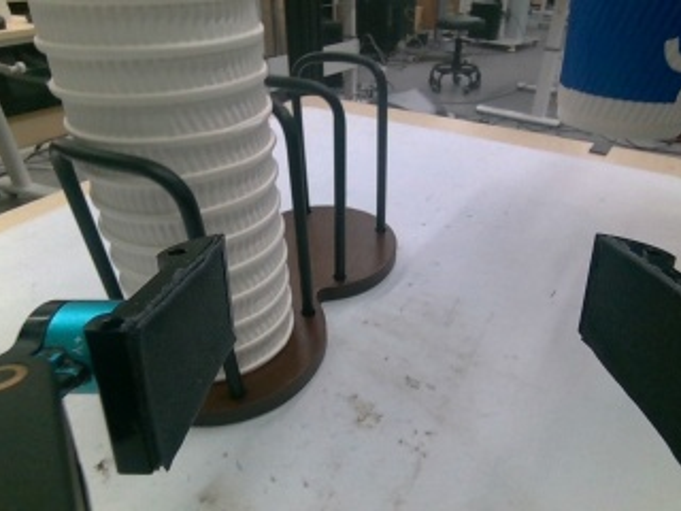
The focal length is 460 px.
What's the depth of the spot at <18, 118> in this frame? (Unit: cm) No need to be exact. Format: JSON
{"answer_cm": 226}
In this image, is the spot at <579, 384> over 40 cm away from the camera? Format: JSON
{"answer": false}
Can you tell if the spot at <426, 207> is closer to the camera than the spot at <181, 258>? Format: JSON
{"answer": false}
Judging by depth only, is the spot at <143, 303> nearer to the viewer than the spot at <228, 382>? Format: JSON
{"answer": true}
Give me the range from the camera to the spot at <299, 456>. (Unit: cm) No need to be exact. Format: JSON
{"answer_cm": 20}
